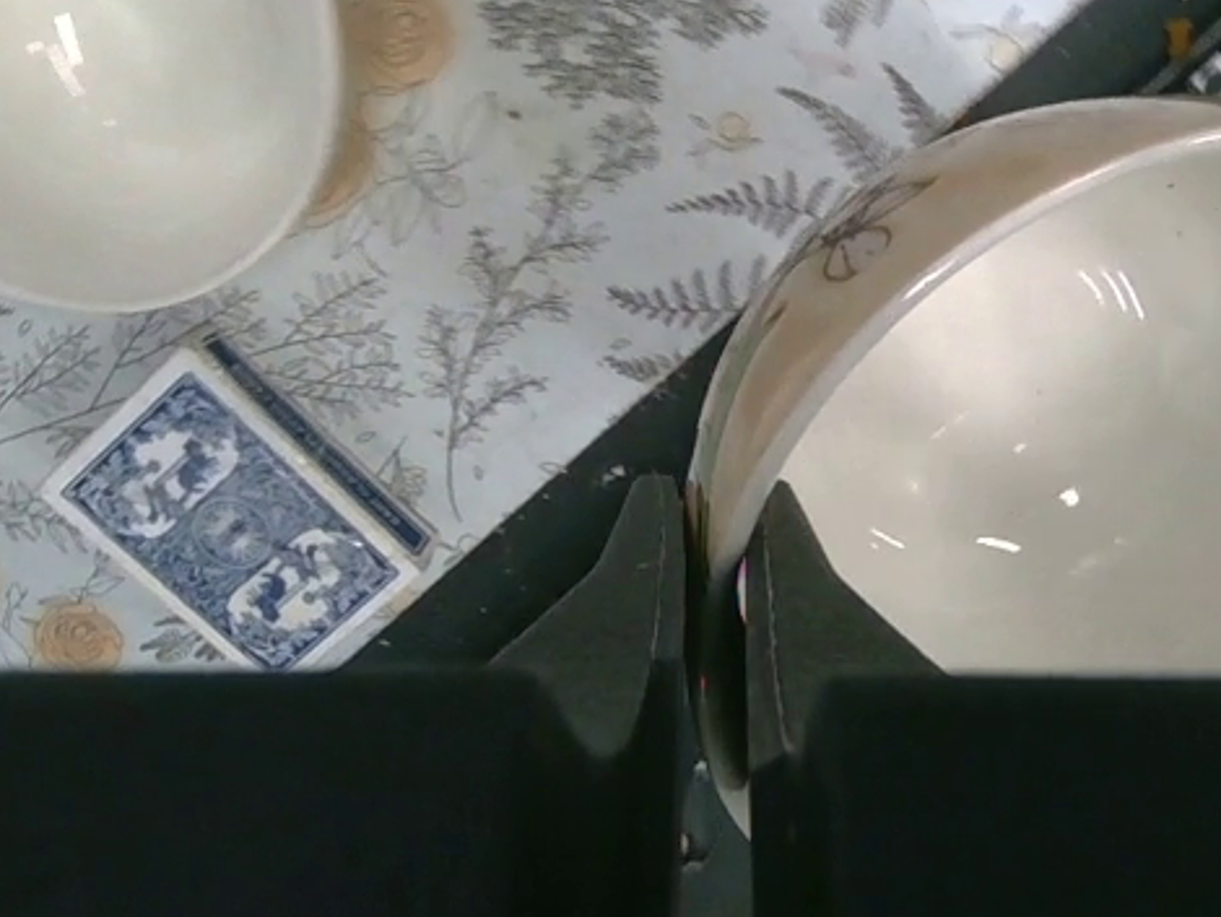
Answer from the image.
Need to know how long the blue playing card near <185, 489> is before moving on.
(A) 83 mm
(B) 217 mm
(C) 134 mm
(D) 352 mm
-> (A)
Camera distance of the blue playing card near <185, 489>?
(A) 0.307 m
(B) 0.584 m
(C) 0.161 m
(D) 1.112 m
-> (A)
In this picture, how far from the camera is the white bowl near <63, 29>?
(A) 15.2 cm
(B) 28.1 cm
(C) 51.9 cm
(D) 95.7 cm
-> (B)
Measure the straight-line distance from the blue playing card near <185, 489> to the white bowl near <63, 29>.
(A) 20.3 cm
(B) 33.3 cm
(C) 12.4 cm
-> (C)
